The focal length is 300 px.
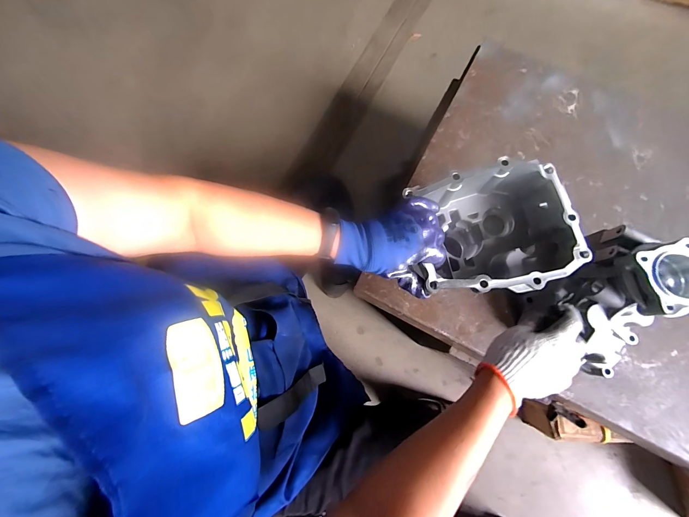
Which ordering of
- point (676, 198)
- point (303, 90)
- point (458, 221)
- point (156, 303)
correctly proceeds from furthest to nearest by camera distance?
point (303, 90) > point (676, 198) > point (458, 221) > point (156, 303)

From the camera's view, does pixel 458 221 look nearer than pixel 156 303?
No

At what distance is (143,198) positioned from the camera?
0.283 m

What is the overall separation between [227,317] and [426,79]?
1.249 m

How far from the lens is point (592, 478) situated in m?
0.874

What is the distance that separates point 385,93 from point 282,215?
3.388 ft

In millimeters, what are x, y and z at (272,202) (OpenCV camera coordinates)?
(-89, -69, 374)

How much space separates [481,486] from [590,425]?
13.37 inches

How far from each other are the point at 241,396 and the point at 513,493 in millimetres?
964

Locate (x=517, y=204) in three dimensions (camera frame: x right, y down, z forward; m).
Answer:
(0.289, -0.090, 0.508)

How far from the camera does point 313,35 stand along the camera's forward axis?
55.95 inches

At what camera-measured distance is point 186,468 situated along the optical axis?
0.215 m

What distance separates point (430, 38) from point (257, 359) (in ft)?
4.763

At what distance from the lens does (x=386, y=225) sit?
406 mm

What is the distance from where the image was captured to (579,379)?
567 millimetres

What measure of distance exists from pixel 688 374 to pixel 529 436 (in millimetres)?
460

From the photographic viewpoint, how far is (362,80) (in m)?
1.202

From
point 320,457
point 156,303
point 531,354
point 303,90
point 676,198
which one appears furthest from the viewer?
point 303,90

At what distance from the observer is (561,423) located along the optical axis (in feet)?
2.518

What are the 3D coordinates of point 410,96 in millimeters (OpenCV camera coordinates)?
(252, -616, 1158)

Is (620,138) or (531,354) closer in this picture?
(531,354)

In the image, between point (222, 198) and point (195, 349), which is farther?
point (222, 198)

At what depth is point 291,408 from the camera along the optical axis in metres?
0.401
